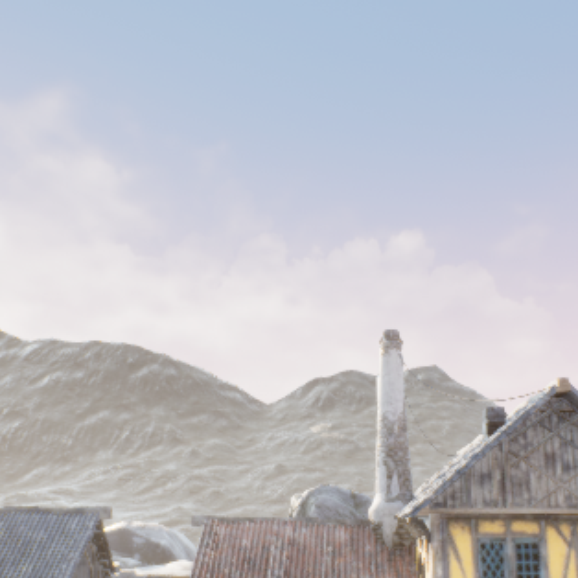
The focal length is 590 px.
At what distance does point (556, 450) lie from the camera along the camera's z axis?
13217 millimetres

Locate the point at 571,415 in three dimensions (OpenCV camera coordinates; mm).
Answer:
(6729, 3146, 13502)

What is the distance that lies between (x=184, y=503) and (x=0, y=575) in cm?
5924

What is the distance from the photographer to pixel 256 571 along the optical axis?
1653 centimetres

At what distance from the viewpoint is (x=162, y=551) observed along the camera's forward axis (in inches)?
1461

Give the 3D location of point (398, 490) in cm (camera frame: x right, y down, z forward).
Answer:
(351, 661, 1781)

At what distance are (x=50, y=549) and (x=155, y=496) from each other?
206 feet

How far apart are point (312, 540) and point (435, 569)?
5.71 metres

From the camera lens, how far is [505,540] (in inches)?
502

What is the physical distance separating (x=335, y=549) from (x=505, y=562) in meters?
6.10

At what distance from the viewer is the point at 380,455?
1858 centimetres

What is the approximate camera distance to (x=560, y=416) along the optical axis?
44.3 feet

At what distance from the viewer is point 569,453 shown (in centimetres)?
1315

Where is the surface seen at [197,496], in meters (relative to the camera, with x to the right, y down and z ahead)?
(-12.18, 28.50, 75.12)

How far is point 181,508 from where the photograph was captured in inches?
2629

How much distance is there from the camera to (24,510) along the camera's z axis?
60.5 feet

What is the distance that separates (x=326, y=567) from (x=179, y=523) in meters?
50.0
